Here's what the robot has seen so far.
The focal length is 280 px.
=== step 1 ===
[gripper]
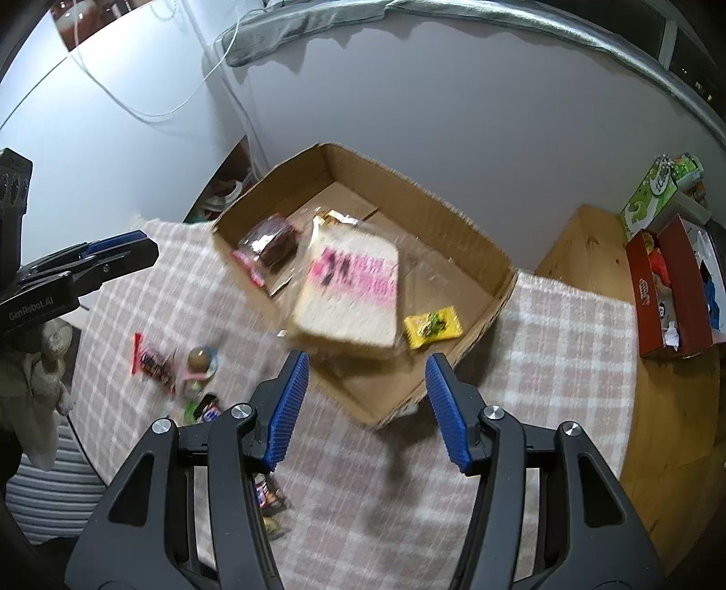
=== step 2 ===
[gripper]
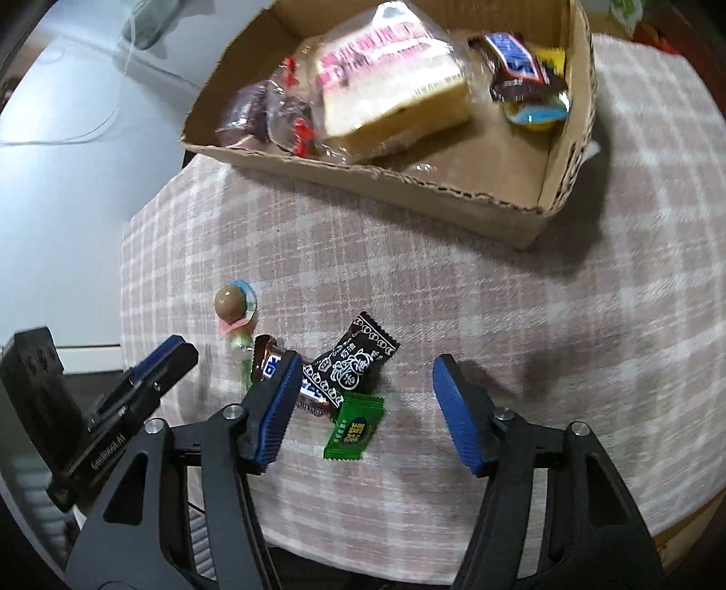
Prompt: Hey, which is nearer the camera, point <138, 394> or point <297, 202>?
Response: Point <138, 394>.

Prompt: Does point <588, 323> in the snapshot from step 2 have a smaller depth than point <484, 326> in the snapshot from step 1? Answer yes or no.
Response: Yes.

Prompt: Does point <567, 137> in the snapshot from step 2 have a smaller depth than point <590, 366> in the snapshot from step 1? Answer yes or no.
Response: Yes.

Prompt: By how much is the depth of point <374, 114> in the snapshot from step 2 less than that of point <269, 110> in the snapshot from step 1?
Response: 47.5 cm.

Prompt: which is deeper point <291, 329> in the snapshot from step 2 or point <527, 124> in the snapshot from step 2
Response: Point <291, 329> in the snapshot from step 2.

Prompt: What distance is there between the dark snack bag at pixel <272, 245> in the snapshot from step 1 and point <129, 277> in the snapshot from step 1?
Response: About 30.4 cm.

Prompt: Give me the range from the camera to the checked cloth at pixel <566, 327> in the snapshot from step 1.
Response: About 22.2 cm.

